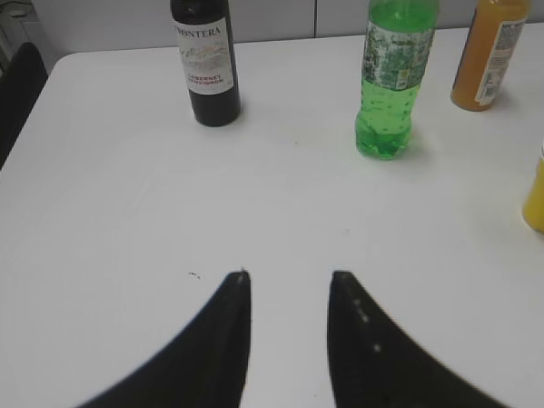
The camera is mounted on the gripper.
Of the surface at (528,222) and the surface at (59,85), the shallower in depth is the surface at (528,222).
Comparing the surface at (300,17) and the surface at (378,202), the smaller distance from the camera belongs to the surface at (378,202).
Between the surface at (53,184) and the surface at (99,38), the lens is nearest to the surface at (53,184).
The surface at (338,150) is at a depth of 522 millimeters.
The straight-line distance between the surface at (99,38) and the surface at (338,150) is 417 millimeters.
